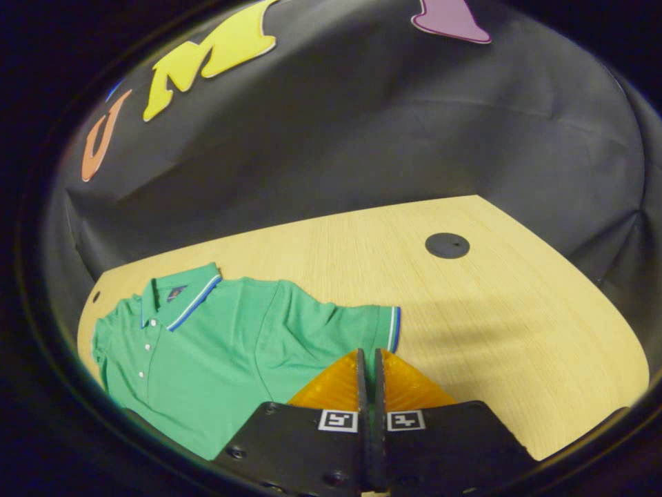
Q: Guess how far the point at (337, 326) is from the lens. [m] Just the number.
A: 0.171
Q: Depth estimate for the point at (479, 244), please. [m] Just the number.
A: 0.218
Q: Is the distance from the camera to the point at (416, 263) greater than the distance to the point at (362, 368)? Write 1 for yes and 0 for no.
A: 1
